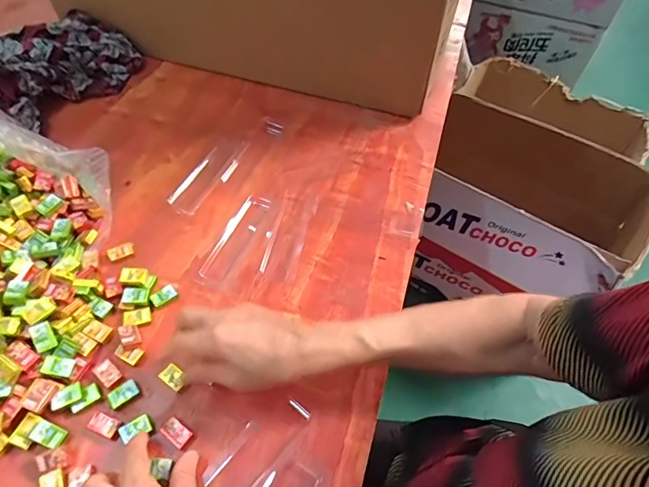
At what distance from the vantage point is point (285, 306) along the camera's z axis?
0.467 metres

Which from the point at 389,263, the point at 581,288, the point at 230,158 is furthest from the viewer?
the point at 581,288

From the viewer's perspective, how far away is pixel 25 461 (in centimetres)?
36.8

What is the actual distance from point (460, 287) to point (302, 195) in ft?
2.305

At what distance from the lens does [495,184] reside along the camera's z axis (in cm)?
120.3

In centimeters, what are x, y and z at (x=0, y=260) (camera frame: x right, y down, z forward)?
(-32.6, 1.7, 44.1)

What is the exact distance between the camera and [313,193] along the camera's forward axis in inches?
21.82

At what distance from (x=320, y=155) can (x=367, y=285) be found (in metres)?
0.209

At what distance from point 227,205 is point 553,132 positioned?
88.9 centimetres

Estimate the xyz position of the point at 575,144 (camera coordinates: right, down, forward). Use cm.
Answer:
(61.0, -24.0, 106.5)

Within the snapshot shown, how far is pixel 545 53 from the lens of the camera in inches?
71.07

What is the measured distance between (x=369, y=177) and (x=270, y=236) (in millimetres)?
161

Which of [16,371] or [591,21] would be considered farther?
[591,21]

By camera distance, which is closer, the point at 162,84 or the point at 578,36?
the point at 162,84

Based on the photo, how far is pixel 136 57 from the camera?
0.687 meters

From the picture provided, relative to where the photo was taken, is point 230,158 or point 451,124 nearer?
point 230,158

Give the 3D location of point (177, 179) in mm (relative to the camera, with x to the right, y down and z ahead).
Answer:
(-185, -81, 555)

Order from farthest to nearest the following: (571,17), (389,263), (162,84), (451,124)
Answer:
(571,17) > (451,124) > (162,84) > (389,263)

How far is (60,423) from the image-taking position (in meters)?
0.384

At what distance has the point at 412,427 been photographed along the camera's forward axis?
1.671ft

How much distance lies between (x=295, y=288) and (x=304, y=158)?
0.663 ft

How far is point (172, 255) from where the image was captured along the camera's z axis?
0.496 meters

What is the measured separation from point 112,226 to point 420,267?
842 millimetres
